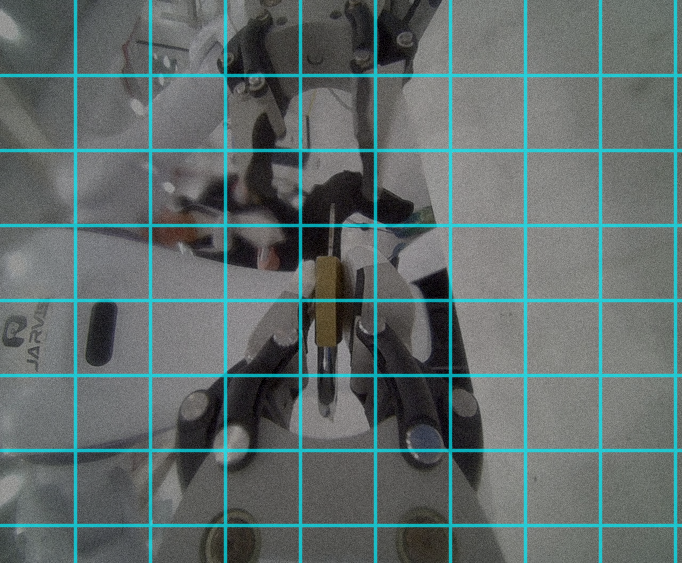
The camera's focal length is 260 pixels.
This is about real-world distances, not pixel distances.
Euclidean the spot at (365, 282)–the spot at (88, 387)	32 cm
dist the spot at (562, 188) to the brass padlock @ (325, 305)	24 cm
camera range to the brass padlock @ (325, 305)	10 cm
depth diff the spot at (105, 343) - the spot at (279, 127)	13 cm
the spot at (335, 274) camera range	10 cm
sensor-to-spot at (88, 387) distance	24 cm
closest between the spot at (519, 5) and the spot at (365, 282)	the spot at (365, 282)
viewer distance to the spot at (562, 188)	21 cm
